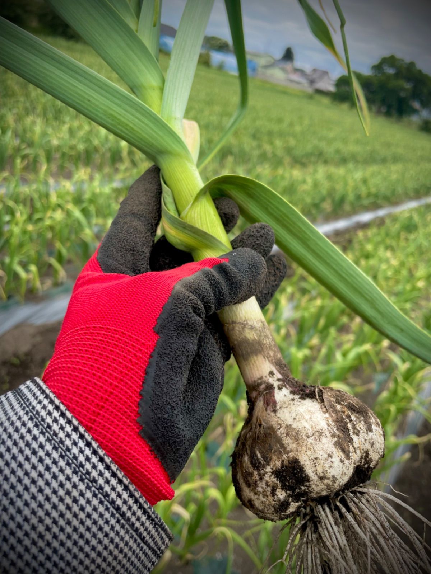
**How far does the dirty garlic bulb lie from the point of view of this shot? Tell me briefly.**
It's roughly 8.3 inches from the lens.

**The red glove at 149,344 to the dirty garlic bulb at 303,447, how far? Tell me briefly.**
3.5 inches or so.

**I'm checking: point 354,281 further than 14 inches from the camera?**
no

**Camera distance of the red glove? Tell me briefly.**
Roughly 7.9 inches.

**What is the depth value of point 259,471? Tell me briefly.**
Looks like 8.6 inches.

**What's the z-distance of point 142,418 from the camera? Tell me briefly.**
About 7.5 inches from the camera.

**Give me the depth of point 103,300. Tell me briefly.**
Approximately 8.5 inches.

